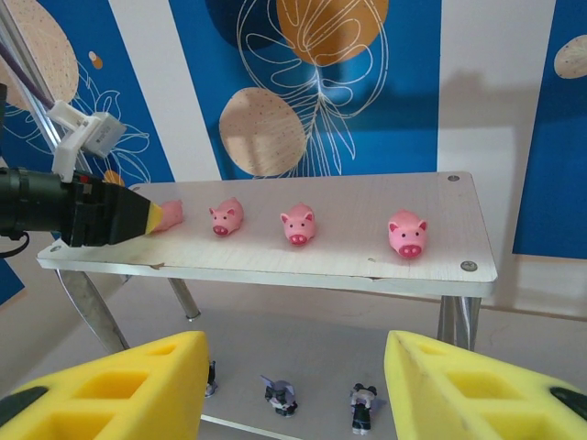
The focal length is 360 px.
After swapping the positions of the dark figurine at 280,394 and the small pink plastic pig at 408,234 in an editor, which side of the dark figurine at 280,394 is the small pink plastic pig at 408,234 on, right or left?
left
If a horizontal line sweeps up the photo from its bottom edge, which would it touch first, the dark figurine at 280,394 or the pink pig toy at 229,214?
the dark figurine
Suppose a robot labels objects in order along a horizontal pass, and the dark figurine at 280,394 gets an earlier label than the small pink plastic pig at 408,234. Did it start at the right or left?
left
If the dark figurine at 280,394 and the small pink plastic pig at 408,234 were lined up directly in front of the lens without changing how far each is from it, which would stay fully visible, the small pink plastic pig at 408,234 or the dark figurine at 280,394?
the small pink plastic pig
